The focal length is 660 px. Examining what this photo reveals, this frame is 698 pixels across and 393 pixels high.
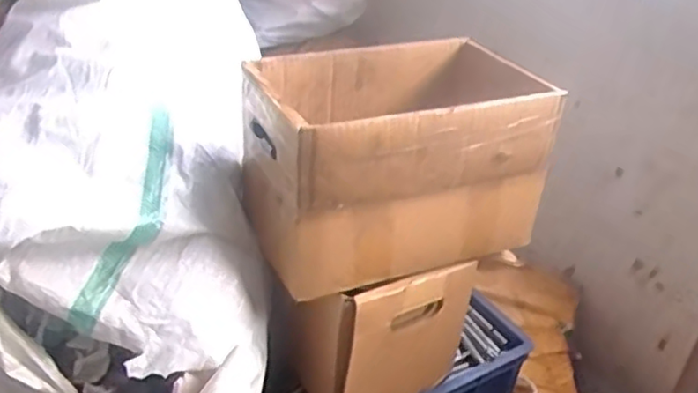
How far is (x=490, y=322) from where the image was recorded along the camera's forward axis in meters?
0.971

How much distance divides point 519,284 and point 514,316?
0.083m

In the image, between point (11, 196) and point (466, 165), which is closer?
point (11, 196)

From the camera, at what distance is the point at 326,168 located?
23.84 inches

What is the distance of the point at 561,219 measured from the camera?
1.277 m

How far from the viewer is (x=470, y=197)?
70.3cm

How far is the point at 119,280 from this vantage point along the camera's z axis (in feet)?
2.138

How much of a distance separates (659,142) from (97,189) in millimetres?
866

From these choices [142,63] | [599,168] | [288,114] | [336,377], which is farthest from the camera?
[599,168]

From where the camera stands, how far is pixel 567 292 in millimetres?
1224

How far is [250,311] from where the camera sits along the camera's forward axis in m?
0.711

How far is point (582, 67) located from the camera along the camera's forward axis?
1.163 meters

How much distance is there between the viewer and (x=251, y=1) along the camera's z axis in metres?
1.335

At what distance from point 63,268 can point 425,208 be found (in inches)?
14.19

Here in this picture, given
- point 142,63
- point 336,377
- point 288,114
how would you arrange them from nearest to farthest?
point 288,114, point 336,377, point 142,63

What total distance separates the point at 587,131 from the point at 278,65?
26.58 inches

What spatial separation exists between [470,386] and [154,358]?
1.467ft

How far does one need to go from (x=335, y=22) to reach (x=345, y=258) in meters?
0.888

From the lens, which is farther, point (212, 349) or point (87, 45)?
point (87, 45)

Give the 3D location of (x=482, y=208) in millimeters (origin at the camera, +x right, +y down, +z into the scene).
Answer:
(146, 13, 721)

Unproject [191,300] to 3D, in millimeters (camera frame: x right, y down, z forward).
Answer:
(-155, 103, 650)

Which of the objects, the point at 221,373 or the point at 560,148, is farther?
the point at 560,148

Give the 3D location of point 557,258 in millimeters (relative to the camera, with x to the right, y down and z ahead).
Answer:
(412, 123, 1305)
